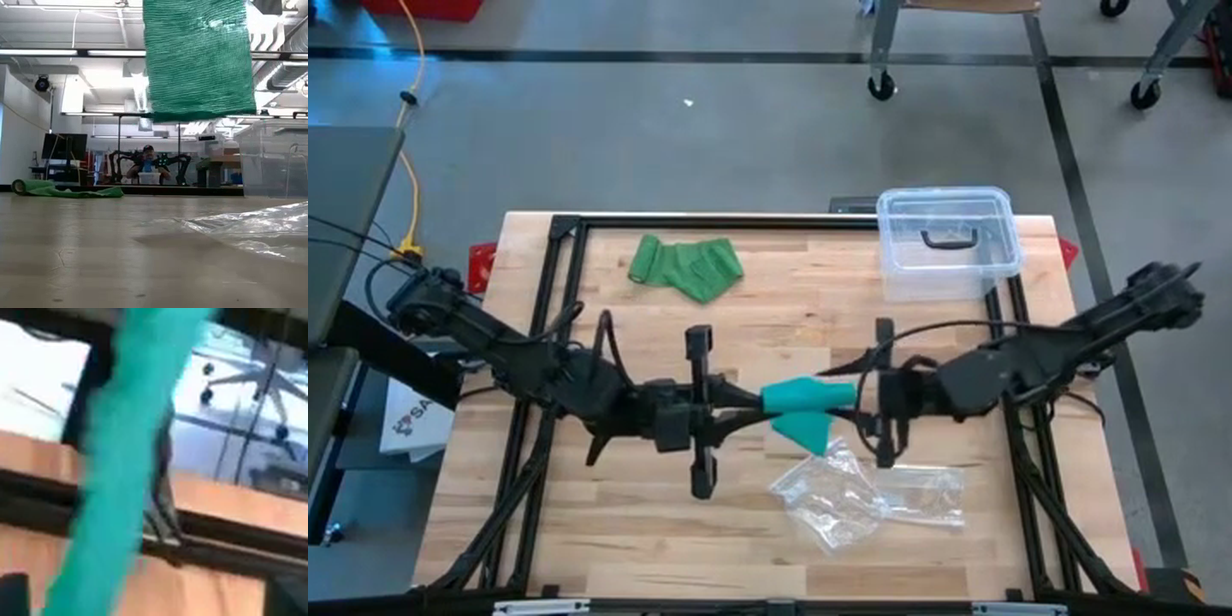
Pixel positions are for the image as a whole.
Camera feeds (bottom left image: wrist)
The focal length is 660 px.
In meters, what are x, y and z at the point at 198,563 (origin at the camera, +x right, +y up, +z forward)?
(0.046, -0.109, 0.706)

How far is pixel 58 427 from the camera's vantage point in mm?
2419

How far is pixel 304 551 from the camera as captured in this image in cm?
77.5

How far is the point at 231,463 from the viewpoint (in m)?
2.583

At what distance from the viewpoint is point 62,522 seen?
2.206 ft

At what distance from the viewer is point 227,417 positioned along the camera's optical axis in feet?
9.623

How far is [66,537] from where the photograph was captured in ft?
2.198

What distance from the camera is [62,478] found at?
2.466ft

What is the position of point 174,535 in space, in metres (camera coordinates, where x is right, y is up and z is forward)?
(0.020, -0.077, 0.693)

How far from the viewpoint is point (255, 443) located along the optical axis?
279.5cm
